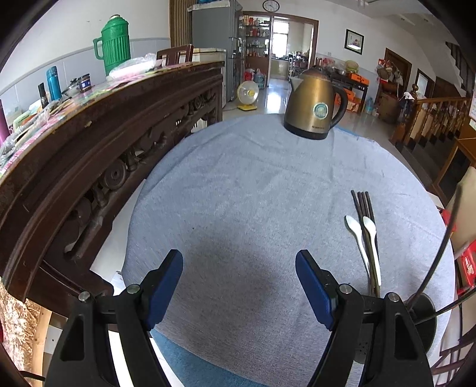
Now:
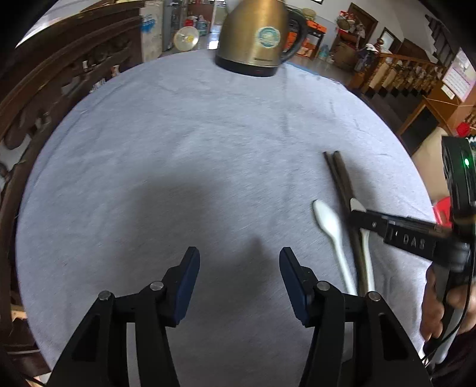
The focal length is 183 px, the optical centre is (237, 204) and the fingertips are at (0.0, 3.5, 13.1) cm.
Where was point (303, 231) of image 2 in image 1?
[339, 229]
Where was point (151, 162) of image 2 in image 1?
[255, 185]
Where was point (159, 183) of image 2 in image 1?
[261, 196]
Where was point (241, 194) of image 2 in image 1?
[305, 208]
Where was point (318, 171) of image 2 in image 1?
[350, 201]
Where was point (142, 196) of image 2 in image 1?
[251, 202]
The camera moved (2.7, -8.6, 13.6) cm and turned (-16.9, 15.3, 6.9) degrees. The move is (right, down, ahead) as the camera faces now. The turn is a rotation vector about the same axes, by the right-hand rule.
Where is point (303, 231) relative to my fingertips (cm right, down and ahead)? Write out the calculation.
Same point in image 1: (339, 229)
Lens distortion: noticeable, but triangulation still works here
Corrected for the turn = (339, 229) rotated by (16.9, -15.3, -6.9) degrees = (282, 166)
Shift in y = 166 − 231 = -65 px
Pixels from centre = 166 − 204 = -38 px
Depth = (focal length × move down − pixels from centre × move ahead) ÷ shift = (183 × (-8.6) − (-38) × 13.6) ÷ (-65) = (-1573.8 − (-516.8)) ÷ (-65) = -1057 ÷ (-65) = 16.3 cm
Right of the camera ≈ 6.2 cm
Down from the camera ≈ 2.5 cm
From the fingertips = (right, down, depth) − fingertips = (6.2, 2.5, 16.3) − (0.0, 3.5, 13.1) = (6.2, -1.0, 3.2) cm
Between the fingers? no
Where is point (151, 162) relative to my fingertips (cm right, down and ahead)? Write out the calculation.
Same point in image 1: (255, 185)
Lens distortion: too large to triangulate
Estimated depth ≈ 17.3 cm
Right of the camera ≈ -9.1 cm
Down from the camera ≈ -4.5 cm
From the fingertips = (right, down, depth) − fingertips = (-9.1, -4.5, 17.3) − (0.0, 3.5, 13.1) = (-9.1, -8.0, 4.2) cm
Between the fingers? no
